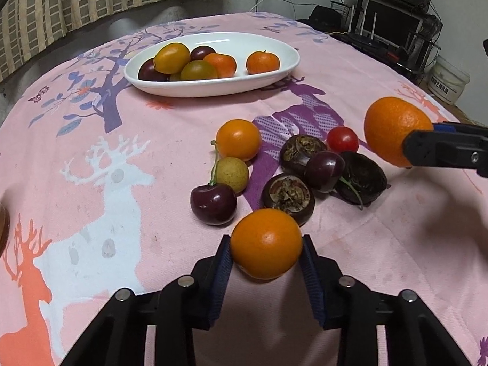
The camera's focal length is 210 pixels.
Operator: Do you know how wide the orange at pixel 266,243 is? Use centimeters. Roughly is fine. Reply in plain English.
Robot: Edge to edge, the orange at pixel 266,243 spans 4 centimeters.
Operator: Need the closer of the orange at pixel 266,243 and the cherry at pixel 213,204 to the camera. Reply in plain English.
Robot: Of the orange at pixel 266,243 and the cherry at pixel 213,204, nearest the camera position is the orange.
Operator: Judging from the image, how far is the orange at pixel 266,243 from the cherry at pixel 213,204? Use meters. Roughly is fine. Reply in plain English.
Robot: The actual distance between the orange at pixel 266,243 and the cherry at pixel 213,204 is close to 0.04 meters.
